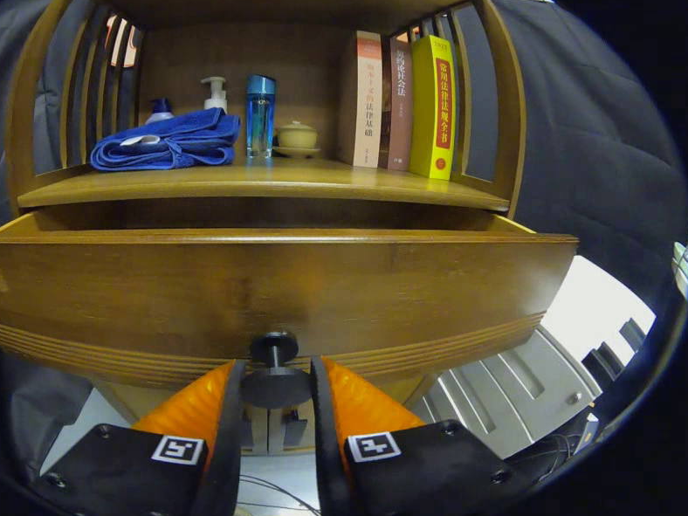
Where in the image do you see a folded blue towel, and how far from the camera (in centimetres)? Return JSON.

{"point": [168, 143], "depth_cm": 26}

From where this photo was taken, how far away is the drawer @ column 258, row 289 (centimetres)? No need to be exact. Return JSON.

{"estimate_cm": 14}

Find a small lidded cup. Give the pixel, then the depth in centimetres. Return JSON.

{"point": [298, 136], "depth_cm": 47}

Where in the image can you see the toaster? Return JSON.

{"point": null}

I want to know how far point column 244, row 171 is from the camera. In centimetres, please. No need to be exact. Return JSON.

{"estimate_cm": 28}

